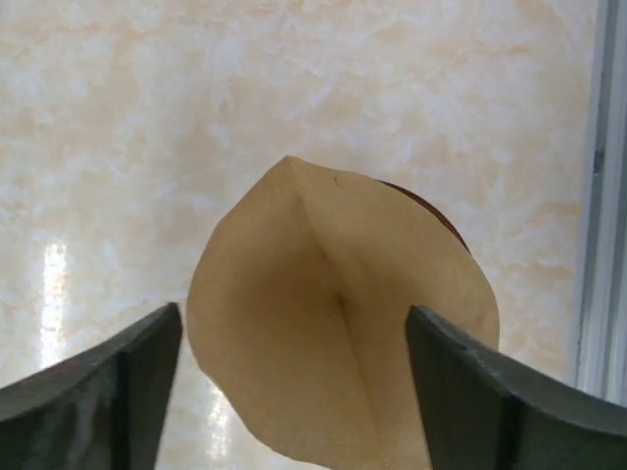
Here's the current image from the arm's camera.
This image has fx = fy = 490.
Looking at this photo, what's the depth of pixel (x=101, y=259)? In centimeters, please. Return JSON. Answer: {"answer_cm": 41.0}
how about the metal rail at (x=615, y=173), is it farther than 76cm from the camera
Return JSON. Answer: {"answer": false}
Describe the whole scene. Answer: A tan, paper-like item with a crease down its middle lies on a shiny beige surface with a marbled pattern, and a dark curved edge shows behind it. Two blurry dark gripper fingers reach in from the bottom corners. A grey metal strip runs along the right side.
If I'm looking through this camera, how far away is pixel (x=445, y=231)? In centimeters, please. Return JSON. Answer: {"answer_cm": 16.7}
How far off is the metal rail at (x=615, y=173) from pixel (x=445, y=231)? In centimeters, please. Return JSON. Answer: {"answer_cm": 31.4}
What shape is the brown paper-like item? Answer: Roughly round, with a pointed top
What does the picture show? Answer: A creased brown paper-like piece sits on a marbled beige surface between two dark gripper fingers.
